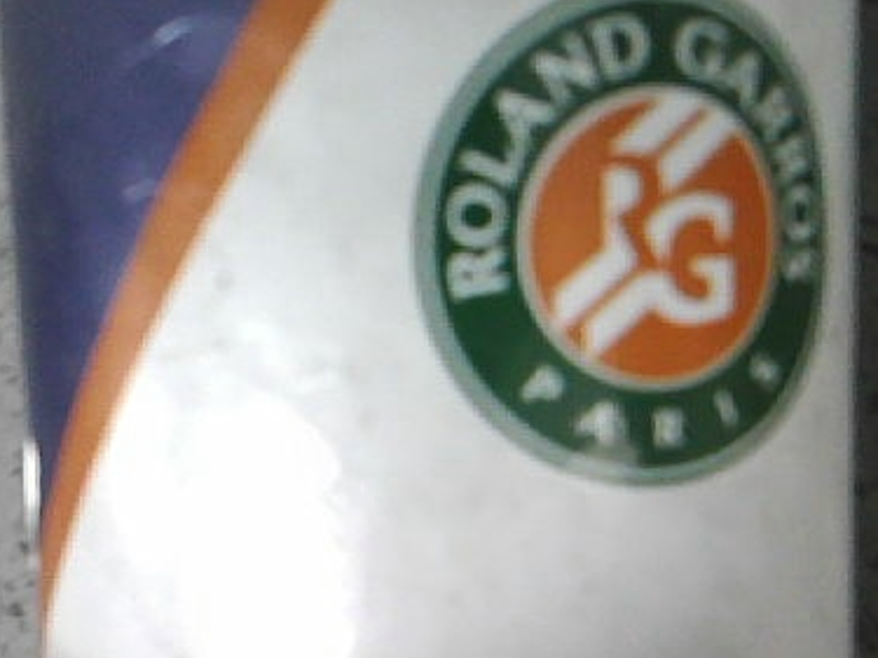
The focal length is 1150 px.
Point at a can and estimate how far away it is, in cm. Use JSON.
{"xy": [431, 193], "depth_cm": 6.8}
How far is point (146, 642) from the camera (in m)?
0.074
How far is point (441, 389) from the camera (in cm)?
6.9
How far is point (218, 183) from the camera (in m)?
0.069
